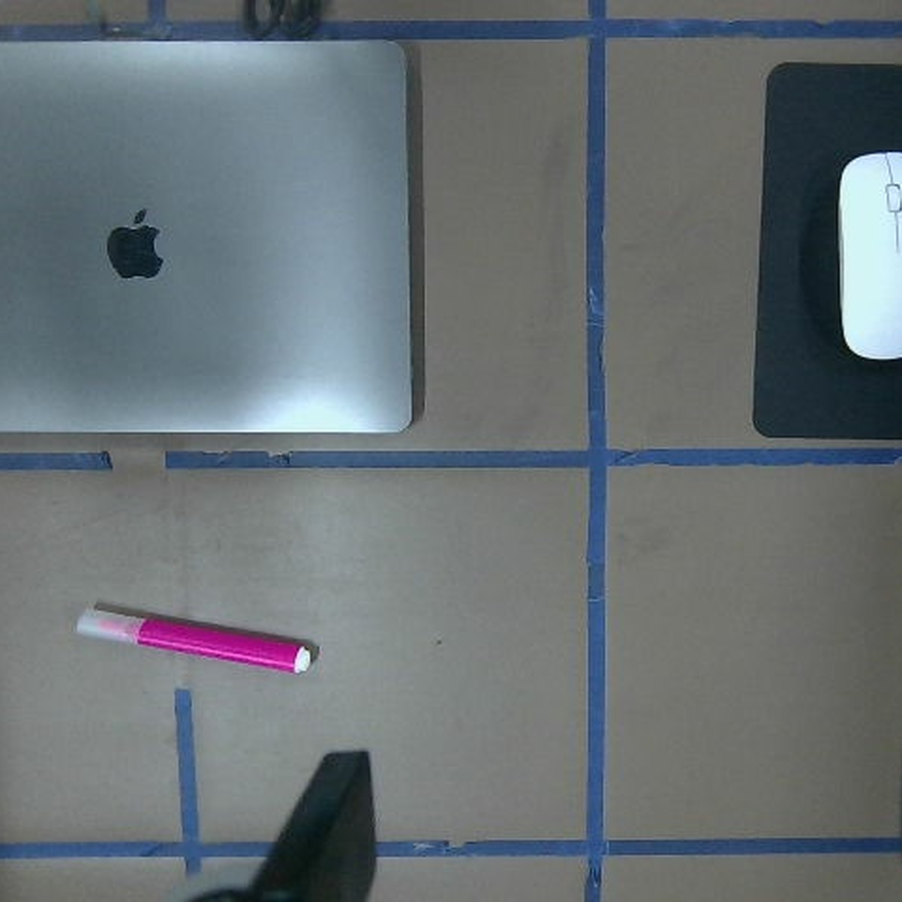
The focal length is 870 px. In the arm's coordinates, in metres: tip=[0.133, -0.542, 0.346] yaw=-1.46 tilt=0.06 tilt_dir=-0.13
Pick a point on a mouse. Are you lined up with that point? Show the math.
Mouse: pixel (891, 196)
Spot straight below the gripper: (585, 529)
Offset right in the picture ~ 0.166 m
Offset up in the picture ~ 0.179 m
Picture right, in the arm's axes = (cos(yaw), sin(yaw)) = (cos(-1.46), sin(-1.46)) = (0.111, -0.994)
Picture up, in the arm's axes = (-sin(yaw), cos(yaw)) = (0.994, 0.111)
Move = offset right * picture right + offset up * picture up = 0.166 * (0.111, -0.994) + 0.179 * (0.994, 0.111) = (0.196, -0.145) m
Goal = tip + move = (0.133, -0.542) + (0.196, -0.145) = (0.329, -0.687) m
Length of the move = sqrt(0.196**2 + (-0.145)**2) = 0.244 m
Lined up (within 0.02 m)? 0.244 >= 0.02, so no
